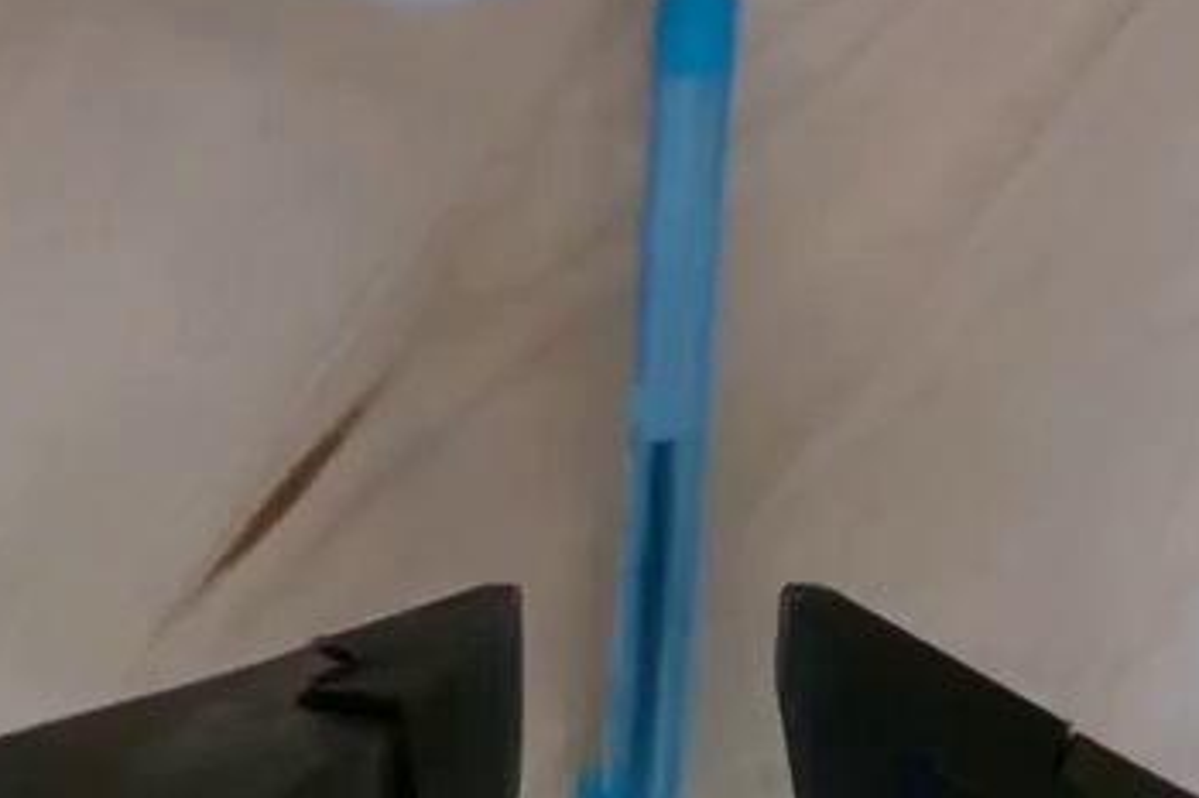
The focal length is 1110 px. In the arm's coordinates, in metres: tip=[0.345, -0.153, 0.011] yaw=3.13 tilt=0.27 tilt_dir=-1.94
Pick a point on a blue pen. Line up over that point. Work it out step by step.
Blue pen: at (628, 789)
Where the gripper would land: (596, 610)
Error right in the image ~ 0.004 m
Error up in the image ~ -0.020 m
Image right, in the arm's axes = (cos(yaw), sin(yaw)) = (cos(3.13), sin(3.13)) = (-1.000, 0.012)
Image up, in the arm's axes = (-sin(yaw), cos(yaw)) = (-0.012, -1.000)
Move = error right * image right + error up * image up = 0.004 * (-1.000, 0.012) + (-0.020) * (-0.012, -1.000) = (-0.004, 0.020) m
Goal = tip + move = (0.345, -0.153) + (-0.004, 0.020) = (0.341, -0.133) m
Distance to move = sqrt((-0.004)**2 + 0.020**2) = 0.02040 m
Lined up to begin with (within 0.02 m)? 0.02040 >= 0.02, so no
